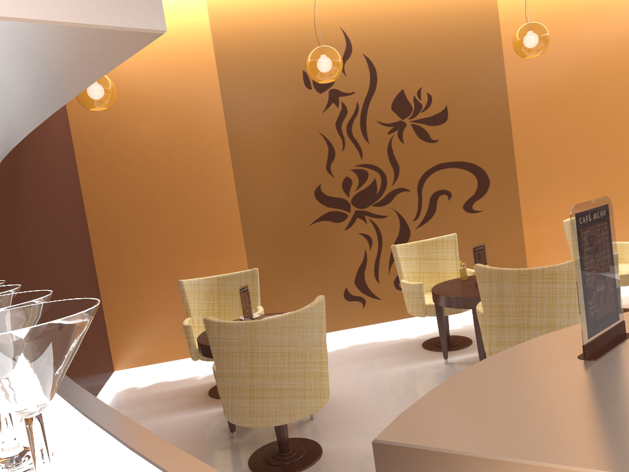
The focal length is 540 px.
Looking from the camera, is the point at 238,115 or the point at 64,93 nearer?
the point at 64,93

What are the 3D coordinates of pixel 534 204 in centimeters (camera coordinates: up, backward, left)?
(35, -613, -248)

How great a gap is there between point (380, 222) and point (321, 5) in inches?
92.5

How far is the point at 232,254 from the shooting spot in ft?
18.7

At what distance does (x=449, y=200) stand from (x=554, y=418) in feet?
16.4

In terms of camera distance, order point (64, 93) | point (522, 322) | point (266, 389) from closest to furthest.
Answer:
point (64, 93) < point (266, 389) < point (522, 322)

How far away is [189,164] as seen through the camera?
220 inches

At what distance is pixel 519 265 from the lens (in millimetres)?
6154

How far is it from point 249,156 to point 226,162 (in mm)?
249

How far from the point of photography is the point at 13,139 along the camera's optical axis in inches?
33.3

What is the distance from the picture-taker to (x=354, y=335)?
599cm

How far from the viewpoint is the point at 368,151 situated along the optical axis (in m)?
5.83

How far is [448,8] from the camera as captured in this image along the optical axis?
19.2 ft

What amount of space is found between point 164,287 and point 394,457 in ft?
15.7

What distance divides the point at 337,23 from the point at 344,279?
8.89 feet

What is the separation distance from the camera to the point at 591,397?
1228mm

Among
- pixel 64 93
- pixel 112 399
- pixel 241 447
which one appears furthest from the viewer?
pixel 112 399

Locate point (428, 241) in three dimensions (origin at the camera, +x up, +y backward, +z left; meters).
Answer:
(-0.06, -5.52, -1.15)

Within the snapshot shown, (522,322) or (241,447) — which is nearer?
(522,322)

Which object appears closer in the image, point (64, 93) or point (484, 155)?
point (64, 93)

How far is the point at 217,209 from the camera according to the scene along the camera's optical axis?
5650 millimetres

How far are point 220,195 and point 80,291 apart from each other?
5.36ft

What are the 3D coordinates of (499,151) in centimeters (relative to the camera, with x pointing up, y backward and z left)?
(94, -603, -205)
